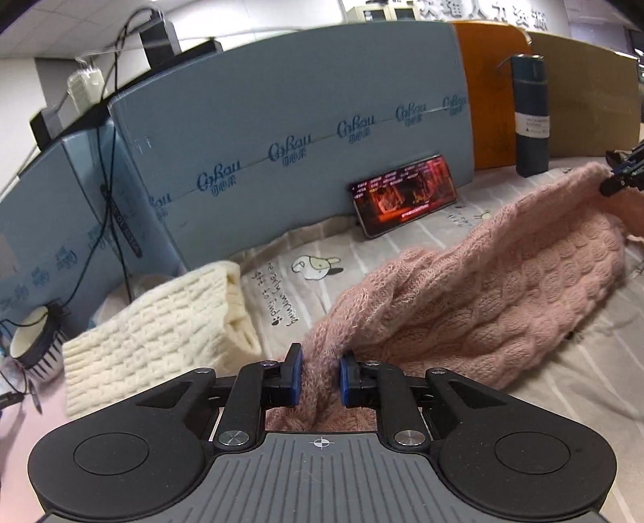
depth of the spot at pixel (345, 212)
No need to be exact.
approx. 39 centimeters
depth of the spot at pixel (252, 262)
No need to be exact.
approx. 36 centimeters
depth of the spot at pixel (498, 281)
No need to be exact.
approx. 16 centimeters
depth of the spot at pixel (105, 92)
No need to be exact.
approx. 26 centimeters
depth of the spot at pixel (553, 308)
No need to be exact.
approx. 16 centimeters
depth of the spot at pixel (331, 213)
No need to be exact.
approx. 39 centimeters
